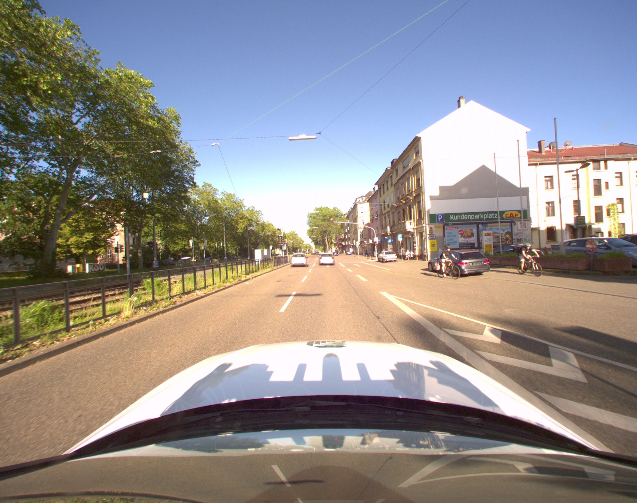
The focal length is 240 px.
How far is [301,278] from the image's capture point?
525 inches

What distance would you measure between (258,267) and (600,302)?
53.0 ft

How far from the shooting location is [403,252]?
111 feet

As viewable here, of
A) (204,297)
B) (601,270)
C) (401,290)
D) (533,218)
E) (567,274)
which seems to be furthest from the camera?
(533,218)

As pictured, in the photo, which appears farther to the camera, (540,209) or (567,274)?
(540,209)

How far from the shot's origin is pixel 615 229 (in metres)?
30.8

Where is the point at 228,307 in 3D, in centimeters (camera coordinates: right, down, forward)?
(-271, 161, 682)

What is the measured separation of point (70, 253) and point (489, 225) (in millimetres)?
62180

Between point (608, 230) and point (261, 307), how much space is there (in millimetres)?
46352

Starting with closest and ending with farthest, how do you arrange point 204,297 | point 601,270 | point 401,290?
point 204,297, point 401,290, point 601,270

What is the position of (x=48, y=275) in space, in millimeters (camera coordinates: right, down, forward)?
(-21365, 1964, 18529)

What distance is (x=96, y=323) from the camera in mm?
4797

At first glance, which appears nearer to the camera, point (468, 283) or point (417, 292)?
point (417, 292)

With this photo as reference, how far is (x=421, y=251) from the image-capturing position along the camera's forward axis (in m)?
28.6

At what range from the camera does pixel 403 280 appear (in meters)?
12.1

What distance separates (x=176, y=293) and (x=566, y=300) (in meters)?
12.4

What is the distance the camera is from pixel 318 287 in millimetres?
10288

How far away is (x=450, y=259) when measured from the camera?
12.8 metres

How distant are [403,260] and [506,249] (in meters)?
12.1

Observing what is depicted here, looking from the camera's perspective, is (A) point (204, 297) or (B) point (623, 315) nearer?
(B) point (623, 315)

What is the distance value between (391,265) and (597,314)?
61.2ft

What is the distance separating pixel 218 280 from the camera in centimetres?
1190

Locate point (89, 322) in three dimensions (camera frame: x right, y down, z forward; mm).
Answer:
(-4661, 1426, 4762)
